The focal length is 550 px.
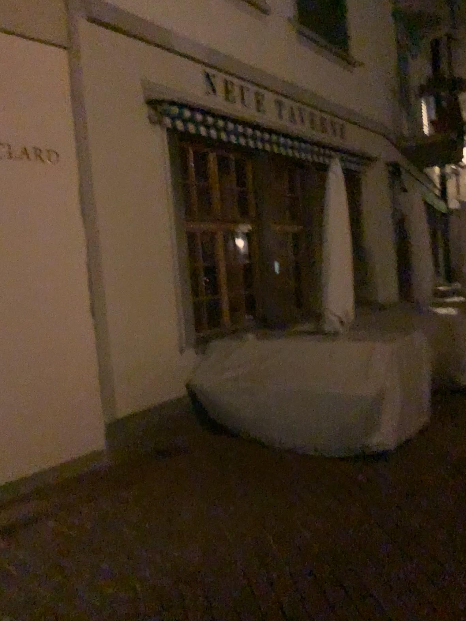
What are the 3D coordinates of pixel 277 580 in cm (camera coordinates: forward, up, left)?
(272, -132, -22)

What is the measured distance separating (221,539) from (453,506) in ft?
4.98

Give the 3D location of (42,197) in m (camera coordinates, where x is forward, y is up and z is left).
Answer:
(3.99, 0.83, 1.39)

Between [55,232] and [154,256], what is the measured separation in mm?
1005

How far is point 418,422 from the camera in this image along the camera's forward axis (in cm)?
482

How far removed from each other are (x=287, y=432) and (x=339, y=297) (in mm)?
1212

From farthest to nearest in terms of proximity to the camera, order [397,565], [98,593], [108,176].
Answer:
[108,176]
[397,565]
[98,593]

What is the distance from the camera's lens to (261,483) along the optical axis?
3.94 m

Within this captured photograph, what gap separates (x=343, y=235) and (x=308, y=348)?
1013 millimetres

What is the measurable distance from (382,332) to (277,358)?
3.12 ft

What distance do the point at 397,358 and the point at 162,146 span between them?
9.08 ft

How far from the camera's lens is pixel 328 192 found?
185 inches

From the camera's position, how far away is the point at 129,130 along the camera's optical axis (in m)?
4.63

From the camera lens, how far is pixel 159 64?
4.91 m

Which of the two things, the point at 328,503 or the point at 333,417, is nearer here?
the point at 328,503

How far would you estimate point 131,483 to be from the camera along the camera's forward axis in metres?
3.97

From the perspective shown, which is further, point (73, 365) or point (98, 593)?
point (73, 365)

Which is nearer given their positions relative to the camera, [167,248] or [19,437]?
[19,437]

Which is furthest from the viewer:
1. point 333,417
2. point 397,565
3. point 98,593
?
point 333,417

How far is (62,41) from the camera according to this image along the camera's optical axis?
4.10 meters

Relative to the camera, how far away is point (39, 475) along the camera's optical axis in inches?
156

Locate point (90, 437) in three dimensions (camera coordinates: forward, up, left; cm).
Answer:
(431, -99, 111)

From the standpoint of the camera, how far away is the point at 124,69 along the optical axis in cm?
459
